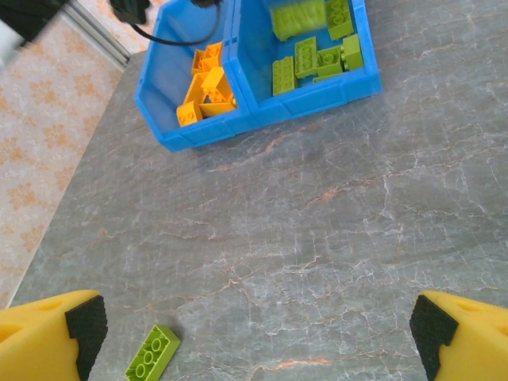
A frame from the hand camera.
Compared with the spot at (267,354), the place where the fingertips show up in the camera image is higher.
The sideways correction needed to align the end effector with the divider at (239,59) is 2.1 centimetres left.
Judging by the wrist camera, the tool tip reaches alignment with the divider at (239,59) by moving up.
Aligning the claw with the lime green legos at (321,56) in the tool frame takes 8.7 centimetres right and 4.9 centimetres up.
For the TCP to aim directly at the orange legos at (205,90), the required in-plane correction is 7.8 centimetres left and 0.1 centimetres up.
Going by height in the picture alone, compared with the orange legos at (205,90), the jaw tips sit lower.
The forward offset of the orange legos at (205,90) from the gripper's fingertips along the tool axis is 41.3 centimetres.
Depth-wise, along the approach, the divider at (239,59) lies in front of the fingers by 31.7 centimetres.
